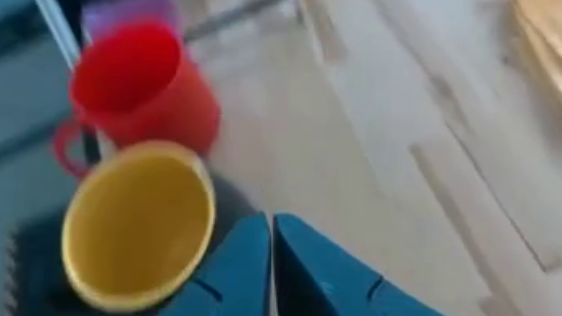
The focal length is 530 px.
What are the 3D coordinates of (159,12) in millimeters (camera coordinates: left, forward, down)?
(166, 694, -198)

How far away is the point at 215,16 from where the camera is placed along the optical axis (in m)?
0.69

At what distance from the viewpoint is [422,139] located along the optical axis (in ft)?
1.73

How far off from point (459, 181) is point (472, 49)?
0.15 meters

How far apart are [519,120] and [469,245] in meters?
0.13

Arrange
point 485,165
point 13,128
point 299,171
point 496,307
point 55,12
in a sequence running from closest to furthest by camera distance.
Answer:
point 299,171 < point 496,307 < point 485,165 < point 55,12 < point 13,128

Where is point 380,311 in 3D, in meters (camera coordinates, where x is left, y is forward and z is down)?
(-0.012, 0.067, 0.019)

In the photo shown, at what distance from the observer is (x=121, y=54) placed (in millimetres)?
369

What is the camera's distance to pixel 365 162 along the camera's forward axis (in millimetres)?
365

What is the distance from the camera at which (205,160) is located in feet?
1.31

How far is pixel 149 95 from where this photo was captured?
15.42 inches

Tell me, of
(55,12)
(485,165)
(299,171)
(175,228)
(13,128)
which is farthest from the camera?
(13,128)

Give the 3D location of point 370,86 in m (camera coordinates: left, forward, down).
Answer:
(-0.094, 0.571, -0.077)

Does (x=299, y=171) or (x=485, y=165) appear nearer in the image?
(x=299, y=171)

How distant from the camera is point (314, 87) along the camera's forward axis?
406mm

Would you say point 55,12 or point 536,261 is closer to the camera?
point 536,261

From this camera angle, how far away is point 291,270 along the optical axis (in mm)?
86

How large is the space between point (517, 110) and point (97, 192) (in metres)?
0.41

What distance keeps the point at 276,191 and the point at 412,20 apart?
1.067 feet

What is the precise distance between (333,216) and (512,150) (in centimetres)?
23.3

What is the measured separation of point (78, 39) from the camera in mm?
707

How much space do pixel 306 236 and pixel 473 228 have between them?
1.372ft

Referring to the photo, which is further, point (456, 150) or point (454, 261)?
point (456, 150)
